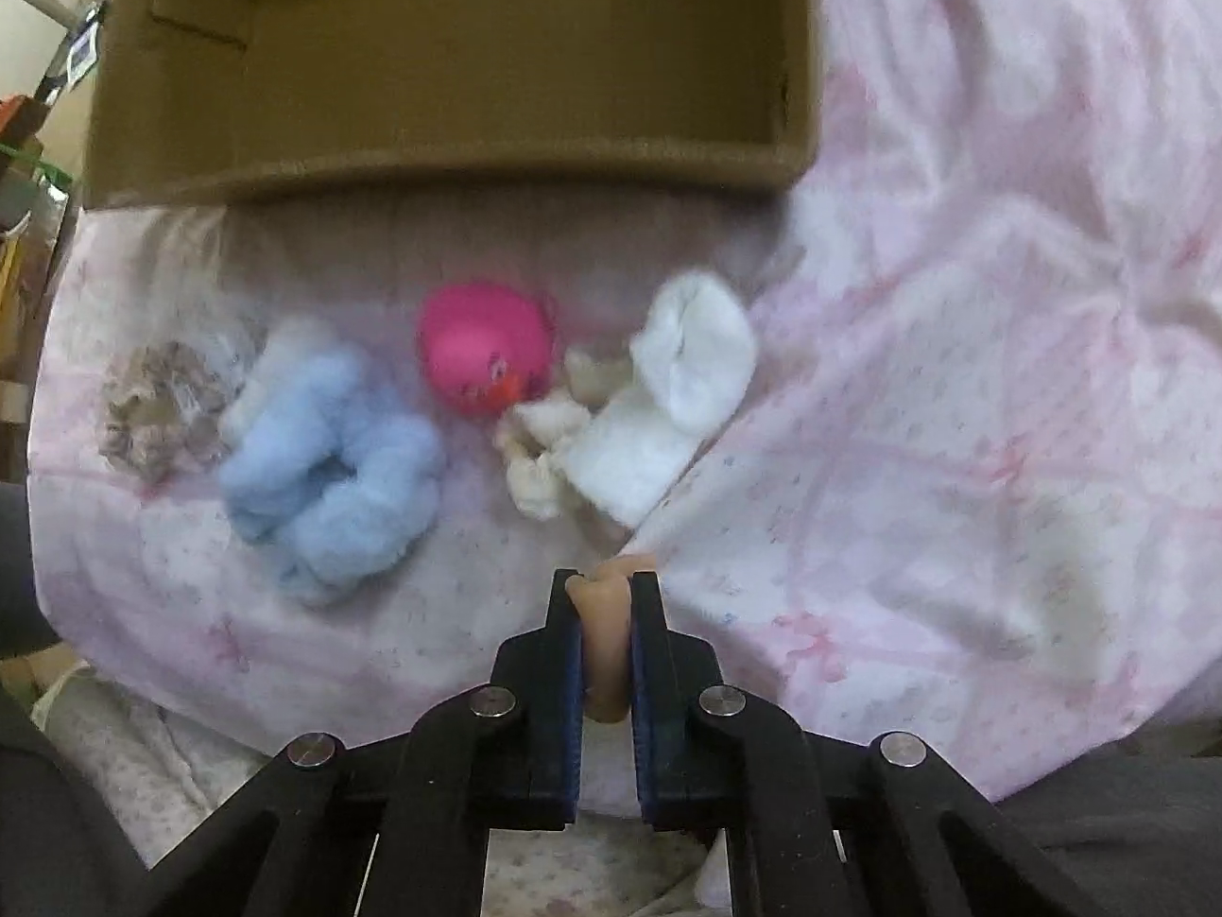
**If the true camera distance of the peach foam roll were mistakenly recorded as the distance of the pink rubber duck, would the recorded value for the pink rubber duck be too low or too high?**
Too low

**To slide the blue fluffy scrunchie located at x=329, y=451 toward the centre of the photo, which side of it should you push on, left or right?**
Left

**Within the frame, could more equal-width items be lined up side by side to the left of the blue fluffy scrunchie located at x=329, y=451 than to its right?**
No

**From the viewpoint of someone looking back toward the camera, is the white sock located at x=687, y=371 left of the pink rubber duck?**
Yes

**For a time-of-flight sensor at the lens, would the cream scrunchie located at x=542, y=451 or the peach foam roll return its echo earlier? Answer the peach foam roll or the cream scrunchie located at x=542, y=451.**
The peach foam roll

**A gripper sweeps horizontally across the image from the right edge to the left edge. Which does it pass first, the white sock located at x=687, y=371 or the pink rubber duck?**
The white sock

